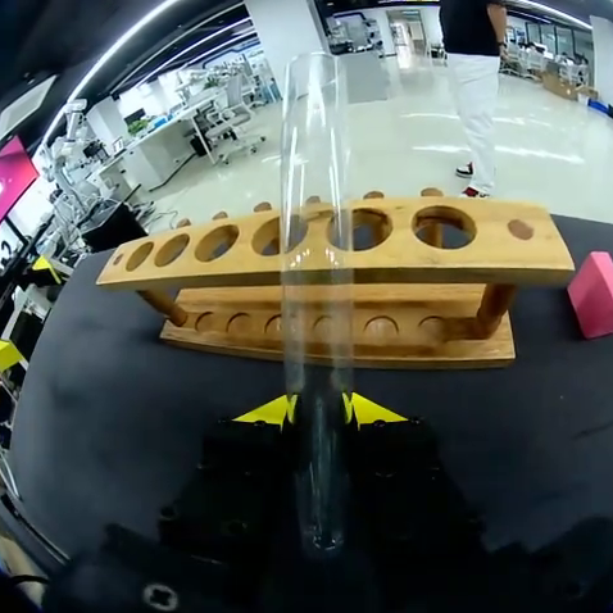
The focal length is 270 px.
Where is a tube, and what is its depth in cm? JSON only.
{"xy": [317, 275], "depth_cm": 8.0}
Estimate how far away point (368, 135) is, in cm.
209.1
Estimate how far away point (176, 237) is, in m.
0.12
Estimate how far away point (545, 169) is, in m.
1.37
